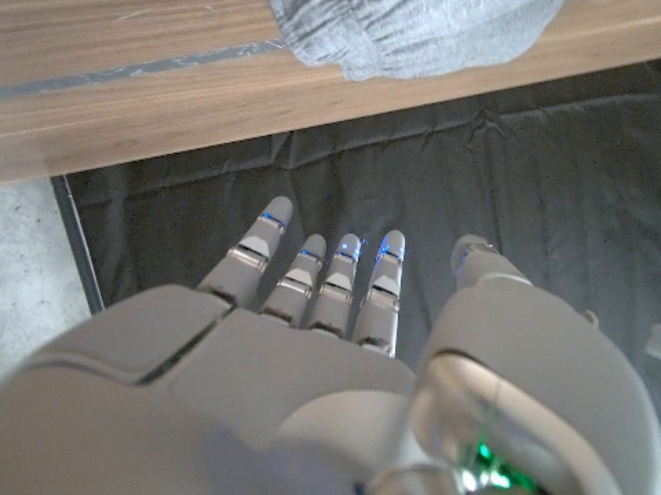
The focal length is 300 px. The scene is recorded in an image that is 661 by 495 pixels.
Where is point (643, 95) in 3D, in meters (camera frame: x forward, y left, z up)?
(0.591, -0.647, 0.290)

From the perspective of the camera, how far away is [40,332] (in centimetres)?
55.1

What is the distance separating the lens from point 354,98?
0.479 metres

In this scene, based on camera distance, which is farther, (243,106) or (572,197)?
(572,197)

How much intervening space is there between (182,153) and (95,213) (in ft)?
0.570

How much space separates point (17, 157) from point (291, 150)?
366mm

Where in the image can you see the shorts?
(413, 32)

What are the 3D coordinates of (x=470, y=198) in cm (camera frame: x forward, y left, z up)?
(57.8, -27.4, 8.7)

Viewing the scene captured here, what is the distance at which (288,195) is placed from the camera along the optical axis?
0.565 metres

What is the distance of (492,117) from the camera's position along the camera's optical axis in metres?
0.574

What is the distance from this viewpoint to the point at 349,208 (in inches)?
22.40

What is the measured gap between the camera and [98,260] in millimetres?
555

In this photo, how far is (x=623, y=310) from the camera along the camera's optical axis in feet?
1.962

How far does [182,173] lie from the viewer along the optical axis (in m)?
0.557

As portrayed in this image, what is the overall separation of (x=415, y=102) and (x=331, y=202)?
0.227m

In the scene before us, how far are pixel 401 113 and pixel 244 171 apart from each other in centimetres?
30.5

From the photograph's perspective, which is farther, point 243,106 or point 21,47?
point 243,106

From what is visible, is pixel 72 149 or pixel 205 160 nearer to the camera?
pixel 72 149
